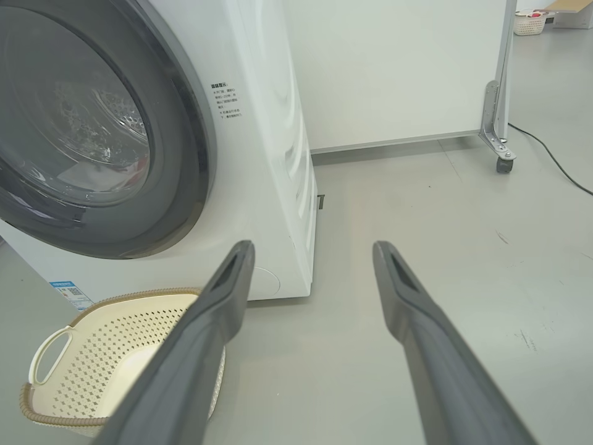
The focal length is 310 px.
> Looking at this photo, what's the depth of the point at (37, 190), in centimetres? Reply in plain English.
The point at (37, 190) lies at roughly 49.2 cm from the camera.
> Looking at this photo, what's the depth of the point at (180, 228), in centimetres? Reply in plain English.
The point at (180, 228) lies at roughly 44.9 cm from the camera.
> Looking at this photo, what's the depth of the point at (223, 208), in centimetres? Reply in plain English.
The point at (223, 208) lies at roughly 48.7 cm from the camera.
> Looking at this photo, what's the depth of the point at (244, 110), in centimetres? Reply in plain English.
The point at (244, 110) lies at roughly 39.4 cm from the camera.
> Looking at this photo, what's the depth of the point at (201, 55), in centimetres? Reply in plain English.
The point at (201, 55) lies at roughly 36.6 cm from the camera.
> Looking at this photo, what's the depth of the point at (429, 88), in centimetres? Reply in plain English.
The point at (429, 88) lies at roughly 87.1 cm from the camera.
